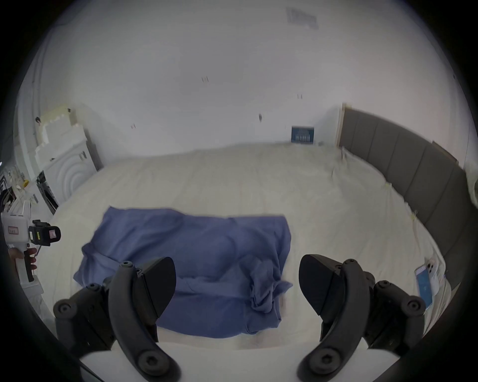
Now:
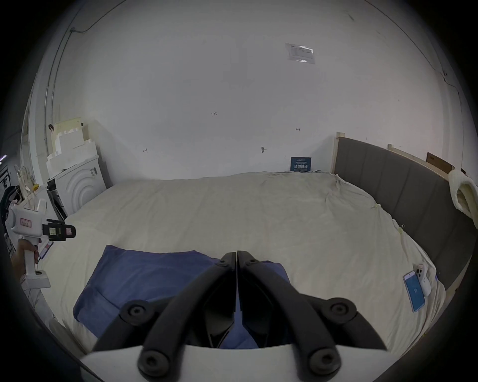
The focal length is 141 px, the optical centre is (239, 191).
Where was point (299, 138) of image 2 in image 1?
[301, 107]
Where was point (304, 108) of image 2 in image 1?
[306, 75]
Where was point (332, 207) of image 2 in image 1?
[339, 183]
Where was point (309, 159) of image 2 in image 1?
[312, 129]
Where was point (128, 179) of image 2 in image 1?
[118, 159]
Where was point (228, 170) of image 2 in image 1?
[222, 141]
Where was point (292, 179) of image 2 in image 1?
[293, 151]
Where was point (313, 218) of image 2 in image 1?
[318, 194]
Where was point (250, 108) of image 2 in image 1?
[246, 73]
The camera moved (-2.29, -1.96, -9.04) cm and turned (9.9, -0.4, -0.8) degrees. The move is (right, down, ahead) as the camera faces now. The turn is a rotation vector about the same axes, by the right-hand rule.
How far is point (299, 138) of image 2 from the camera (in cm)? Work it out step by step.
In image 1: (301, 107)
Lens distortion: too large to triangulate
Depth ≈ 96.6 cm
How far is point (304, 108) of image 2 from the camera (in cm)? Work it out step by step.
In image 1: (306, 75)
Lens distortion: too large to triangulate
Depth ≈ 86.2 cm
